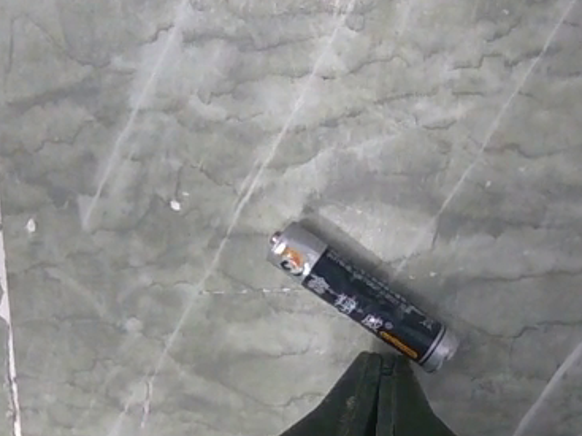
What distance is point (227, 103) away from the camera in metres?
0.144

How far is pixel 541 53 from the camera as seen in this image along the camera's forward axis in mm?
122

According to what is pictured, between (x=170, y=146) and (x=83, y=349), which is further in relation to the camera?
(x=83, y=349)

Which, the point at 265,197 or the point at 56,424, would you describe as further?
the point at 56,424

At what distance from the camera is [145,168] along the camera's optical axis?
0.154 metres

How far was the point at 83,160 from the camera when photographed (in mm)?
158

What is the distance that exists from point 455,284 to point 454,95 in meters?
0.038

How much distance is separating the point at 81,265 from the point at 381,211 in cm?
7.2

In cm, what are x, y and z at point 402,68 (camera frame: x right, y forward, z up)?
(2.1, 13.1, 2.8)

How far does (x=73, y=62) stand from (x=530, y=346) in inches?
4.37

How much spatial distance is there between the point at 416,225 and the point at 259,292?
39 mm

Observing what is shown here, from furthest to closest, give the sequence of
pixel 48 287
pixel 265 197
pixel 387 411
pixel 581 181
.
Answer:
pixel 48 287
pixel 265 197
pixel 581 181
pixel 387 411

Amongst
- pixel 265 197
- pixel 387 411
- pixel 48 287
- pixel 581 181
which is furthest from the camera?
pixel 48 287

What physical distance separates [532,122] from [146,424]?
11.6 cm

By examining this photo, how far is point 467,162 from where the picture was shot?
0.432ft

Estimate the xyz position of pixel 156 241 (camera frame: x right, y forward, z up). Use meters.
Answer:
(-0.029, 0.158, -0.006)

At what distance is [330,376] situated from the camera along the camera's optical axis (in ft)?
0.507

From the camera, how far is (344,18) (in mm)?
132

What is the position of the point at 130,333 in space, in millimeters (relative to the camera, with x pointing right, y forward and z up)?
(-37, 168, -27)

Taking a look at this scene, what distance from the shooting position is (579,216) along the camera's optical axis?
127mm

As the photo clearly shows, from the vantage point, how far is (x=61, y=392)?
7.06 inches

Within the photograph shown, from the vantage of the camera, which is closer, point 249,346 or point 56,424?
point 249,346

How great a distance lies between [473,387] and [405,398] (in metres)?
0.043
